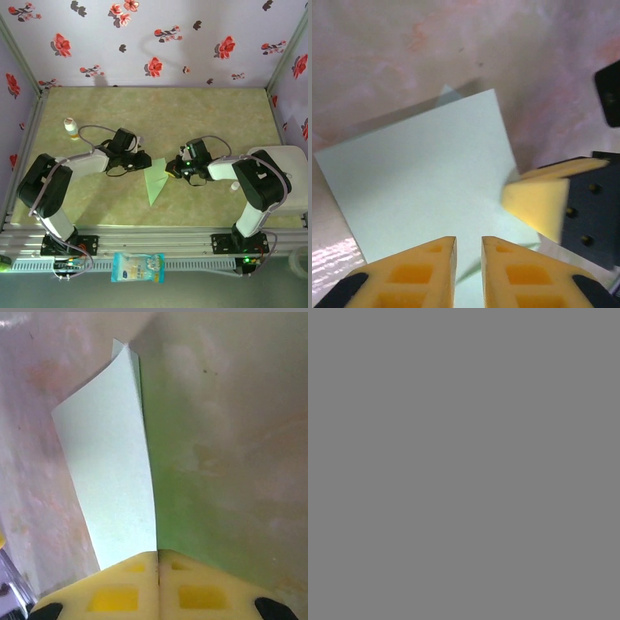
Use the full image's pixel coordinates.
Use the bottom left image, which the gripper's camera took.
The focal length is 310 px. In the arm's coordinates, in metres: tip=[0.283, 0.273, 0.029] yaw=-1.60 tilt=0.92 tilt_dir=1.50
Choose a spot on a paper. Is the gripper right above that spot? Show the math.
Paper: at (108, 467)
Going straight down, the gripper lands at: (198, 541)
Offset right in the picture ≈ -0.052 m
Offset up in the picture ≈ 0.007 m
Picture right, in the arm's axes = (cos(yaw), sin(yaw)) = (cos(-1.60), sin(-1.60)) = (-0.029, -1.000)
Picture up, in the arm's axes = (-sin(yaw), cos(yaw)) = (1.000, -0.029)
Move = offset right · picture right + offset up · picture up = -0.052 · (-0.029, -1.000) + 0.007 · (1.000, -0.029) = (0.009, 0.052) m
Goal = tip + move = (0.283, 0.273) + (0.009, 0.052) = (0.292, 0.325) m
Length of the move = √(0.009² + 0.052²) = 0.053 m
Lined up (within 0.02 m)? 0.053 ≥ 0.02, so no
